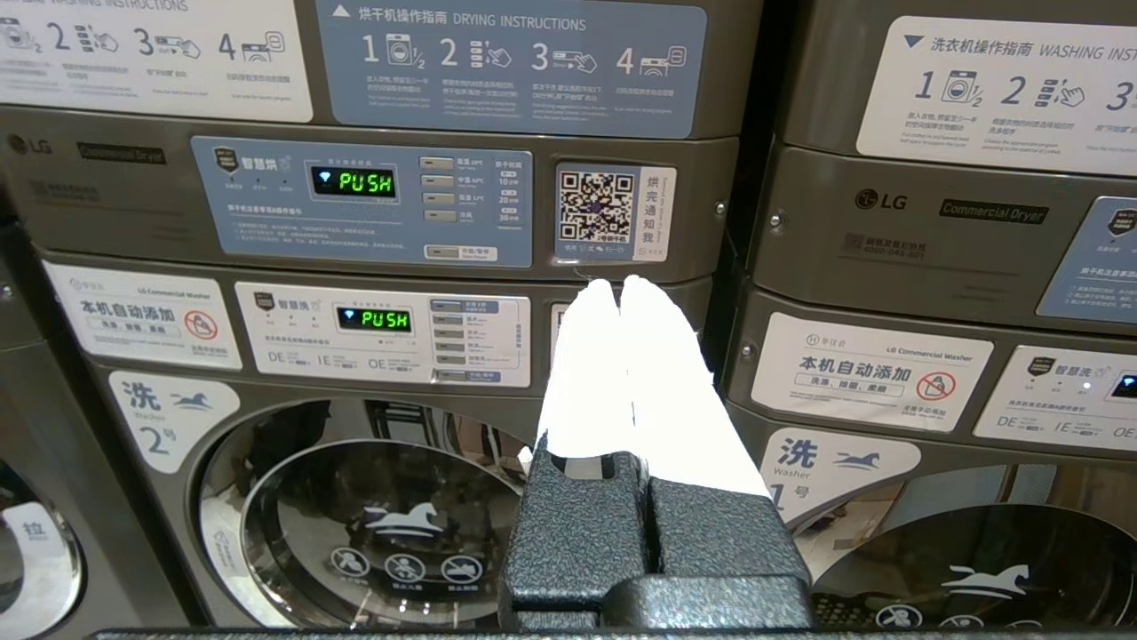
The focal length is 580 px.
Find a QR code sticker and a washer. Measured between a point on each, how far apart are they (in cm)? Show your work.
QR code sticker: at (598, 192), depth ≈ 48.5 cm
Washer: at (92, 579), depth ≈ 81.8 cm
Gap in the image plane ≈ 84.7 cm
Depth gap = 81.8 - 48.5 = 33.3 cm
Straight-line distance = √(gap in the image plane² + depth gap²) = √(84.7² + 33.3²) = 91.0 cm
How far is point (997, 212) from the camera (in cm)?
44.6
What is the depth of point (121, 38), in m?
0.434
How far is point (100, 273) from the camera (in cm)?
54.8
